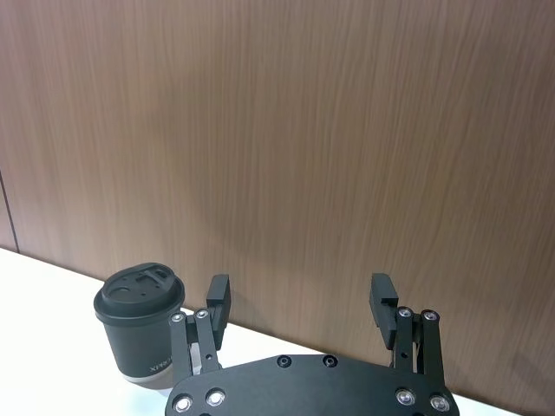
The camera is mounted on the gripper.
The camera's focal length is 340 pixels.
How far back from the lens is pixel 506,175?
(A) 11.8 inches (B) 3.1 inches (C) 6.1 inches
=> (A)
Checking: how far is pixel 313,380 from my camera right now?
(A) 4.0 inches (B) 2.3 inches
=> (A)
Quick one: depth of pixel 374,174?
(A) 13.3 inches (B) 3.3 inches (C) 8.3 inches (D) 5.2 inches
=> (A)
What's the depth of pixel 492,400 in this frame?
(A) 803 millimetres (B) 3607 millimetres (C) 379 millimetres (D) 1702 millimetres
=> (C)
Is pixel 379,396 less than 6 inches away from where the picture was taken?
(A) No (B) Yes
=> (B)
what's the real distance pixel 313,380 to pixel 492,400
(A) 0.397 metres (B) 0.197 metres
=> (A)
